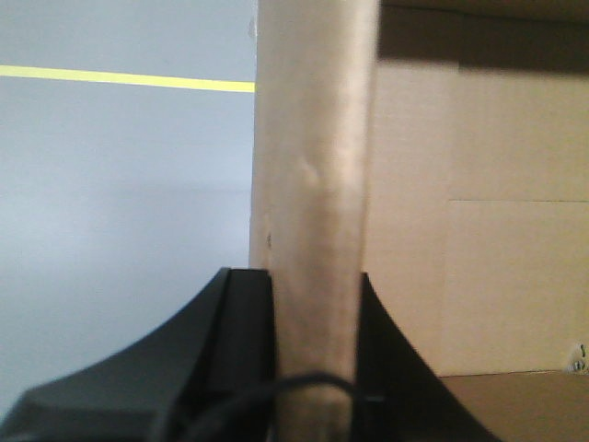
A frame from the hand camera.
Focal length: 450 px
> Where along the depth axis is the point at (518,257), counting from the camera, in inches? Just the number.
13.2
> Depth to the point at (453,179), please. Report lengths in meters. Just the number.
0.321
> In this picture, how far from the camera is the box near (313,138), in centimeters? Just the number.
7.5
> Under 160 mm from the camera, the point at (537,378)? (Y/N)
N.
